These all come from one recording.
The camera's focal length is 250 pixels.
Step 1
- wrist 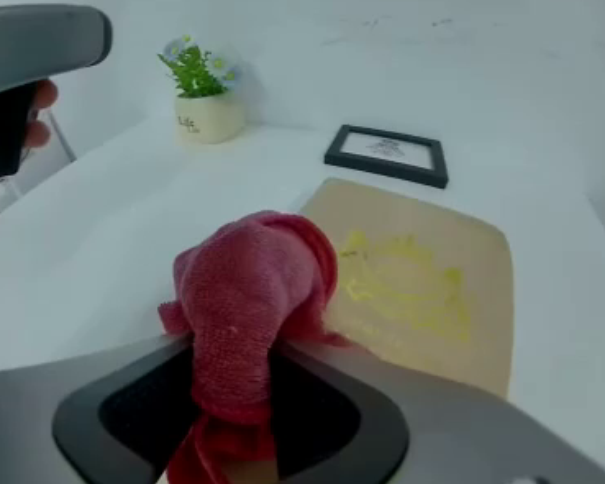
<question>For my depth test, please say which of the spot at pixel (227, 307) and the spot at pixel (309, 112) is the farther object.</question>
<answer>The spot at pixel (309, 112)</answer>
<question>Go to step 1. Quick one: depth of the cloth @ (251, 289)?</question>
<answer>Approximately 9.0cm</answer>
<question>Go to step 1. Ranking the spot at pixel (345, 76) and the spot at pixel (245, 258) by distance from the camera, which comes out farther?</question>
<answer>The spot at pixel (345, 76)</answer>
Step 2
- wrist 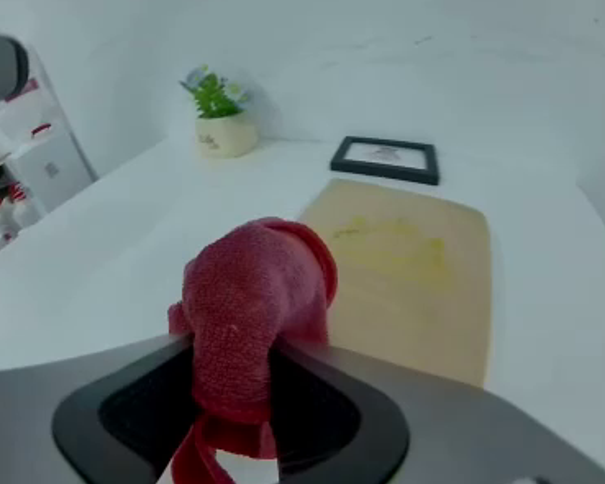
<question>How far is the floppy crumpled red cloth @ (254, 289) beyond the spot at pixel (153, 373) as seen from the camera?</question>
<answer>Approximately 2.5cm</answer>
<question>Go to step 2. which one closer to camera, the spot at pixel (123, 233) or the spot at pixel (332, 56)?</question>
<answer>The spot at pixel (123, 233)</answer>
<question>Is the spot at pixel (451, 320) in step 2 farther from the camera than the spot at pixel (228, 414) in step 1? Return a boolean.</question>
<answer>True</answer>
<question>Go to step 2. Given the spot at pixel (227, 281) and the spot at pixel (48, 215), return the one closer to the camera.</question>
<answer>The spot at pixel (227, 281)</answer>
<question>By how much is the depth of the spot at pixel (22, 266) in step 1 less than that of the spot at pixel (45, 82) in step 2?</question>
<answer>37.2cm</answer>
